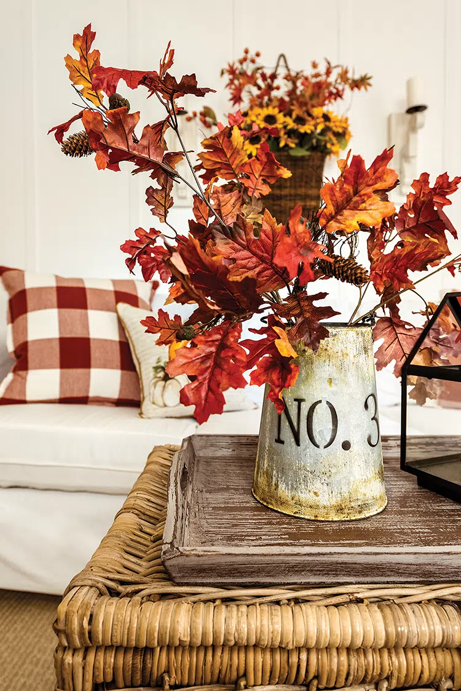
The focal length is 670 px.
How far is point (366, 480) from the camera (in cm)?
86.3
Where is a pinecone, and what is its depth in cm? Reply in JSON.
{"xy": [344, 269], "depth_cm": 81.8}
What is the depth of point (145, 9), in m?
2.084
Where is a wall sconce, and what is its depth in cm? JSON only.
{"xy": [408, 133], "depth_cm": 209.0}
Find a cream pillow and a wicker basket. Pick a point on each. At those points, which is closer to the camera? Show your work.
Cream pillow: at (157, 375), depth ≈ 154.1 cm
Wicker basket: at (297, 184), depth ≈ 189.1 cm
Compare the depths: 154.1 < 189.1
Closer to the camera: cream pillow
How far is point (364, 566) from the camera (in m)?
0.797
